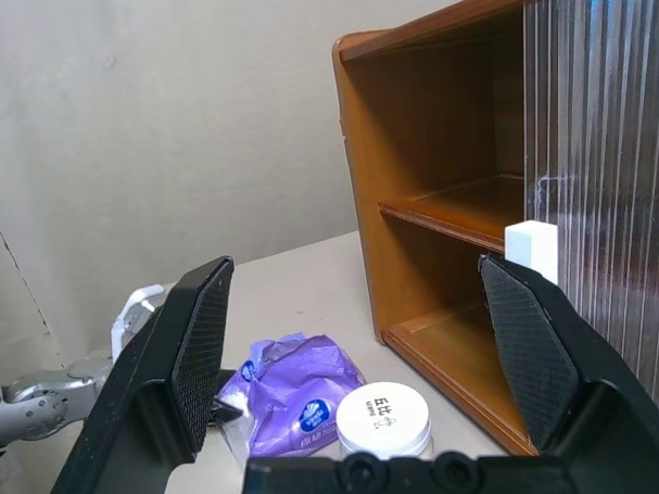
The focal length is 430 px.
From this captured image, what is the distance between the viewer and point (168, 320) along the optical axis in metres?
0.078

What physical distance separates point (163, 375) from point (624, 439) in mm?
72

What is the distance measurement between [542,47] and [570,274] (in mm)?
107

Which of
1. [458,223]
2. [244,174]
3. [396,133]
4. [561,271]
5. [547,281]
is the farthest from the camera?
[244,174]

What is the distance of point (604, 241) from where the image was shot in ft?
0.622

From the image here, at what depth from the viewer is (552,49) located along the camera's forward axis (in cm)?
18.8

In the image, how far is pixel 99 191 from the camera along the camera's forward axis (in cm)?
87.2

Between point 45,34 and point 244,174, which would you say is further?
point 244,174

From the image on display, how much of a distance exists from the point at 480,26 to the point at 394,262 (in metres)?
0.214

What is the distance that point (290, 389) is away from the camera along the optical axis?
32.4cm

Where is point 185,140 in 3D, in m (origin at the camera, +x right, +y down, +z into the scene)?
(-0.312, -0.230, 0.915)

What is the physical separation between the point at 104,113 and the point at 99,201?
7.03 inches

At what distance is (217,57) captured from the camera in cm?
89.4

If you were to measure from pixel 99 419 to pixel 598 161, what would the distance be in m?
0.201

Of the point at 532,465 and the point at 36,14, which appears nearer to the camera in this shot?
the point at 532,465

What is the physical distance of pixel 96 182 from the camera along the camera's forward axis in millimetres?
865

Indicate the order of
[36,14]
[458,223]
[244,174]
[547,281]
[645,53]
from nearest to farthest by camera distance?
[547,281] → [645,53] → [458,223] → [36,14] → [244,174]

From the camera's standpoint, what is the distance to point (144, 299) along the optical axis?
1.250 ft

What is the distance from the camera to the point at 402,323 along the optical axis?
0.434 meters

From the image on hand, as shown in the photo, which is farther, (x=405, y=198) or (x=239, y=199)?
(x=239, y=199)

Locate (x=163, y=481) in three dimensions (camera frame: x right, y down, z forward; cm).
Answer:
(-2.9, 4.1, 7.4)

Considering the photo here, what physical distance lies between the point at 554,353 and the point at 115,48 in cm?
96.3

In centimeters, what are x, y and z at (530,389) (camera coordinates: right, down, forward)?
(3.9, 2.8, 8.3)
